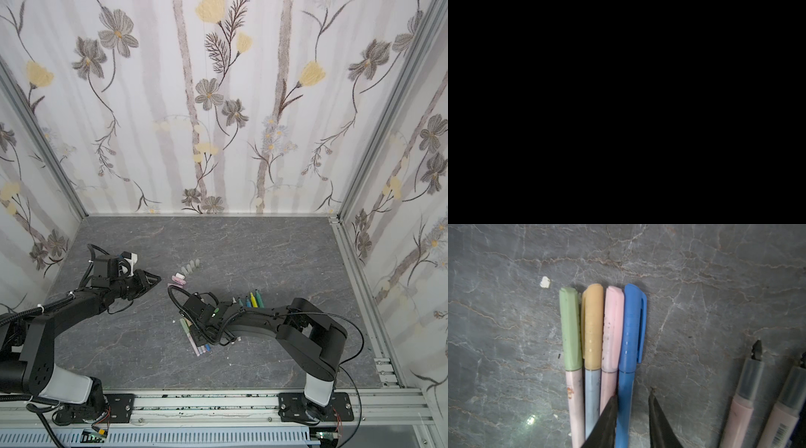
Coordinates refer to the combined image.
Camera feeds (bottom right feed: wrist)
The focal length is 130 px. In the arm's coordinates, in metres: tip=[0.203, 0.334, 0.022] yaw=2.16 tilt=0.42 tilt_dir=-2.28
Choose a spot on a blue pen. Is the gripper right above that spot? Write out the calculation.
Blue pen: at (625, 388)
Spot straight below the gripper: (630, 403)
Error right in the image ≈ -0.004 m
Error up in the image ≈ 0.011 m
Image right, in the arm's axes = (cos(yaw), sin(yaw)) = (cos(2.16), sin(2.16)) = (-0.556, 0.831)
Image up, in the arm's axes = (-sin(yaw), cos(yaw)) = (-0.831, -0.556)
Move = error right × image right + error up × image up = -0.004 × (-0.556, 0.831) + 0.011 × (-0.831, -0.556) = (-0.007, -0.009) m
Target = tip + move = (0.203, 0.334) + (-0.007, -0.009) = (0.196, 0.325) m
Length of the move = √((-0.007)² + (-0.009)²) = 0.011 m
Lined up (within 0.02 m)? 0.011 < 0.02, so yes
